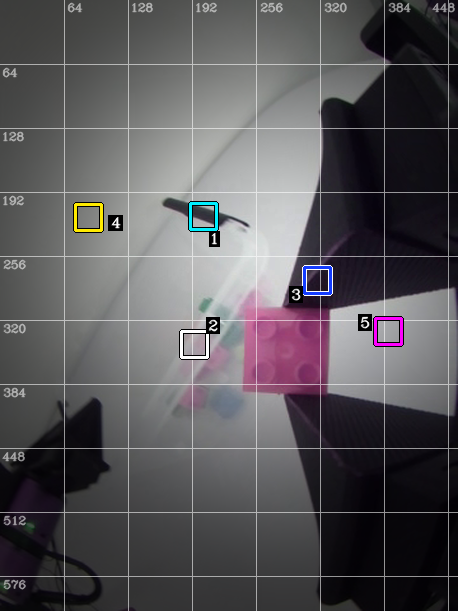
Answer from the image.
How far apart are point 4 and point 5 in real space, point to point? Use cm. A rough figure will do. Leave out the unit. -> 54
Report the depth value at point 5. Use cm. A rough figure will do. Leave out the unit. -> 29
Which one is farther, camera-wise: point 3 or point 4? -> point 4
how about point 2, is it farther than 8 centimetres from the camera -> Yep.
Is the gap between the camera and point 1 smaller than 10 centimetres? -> Nope.
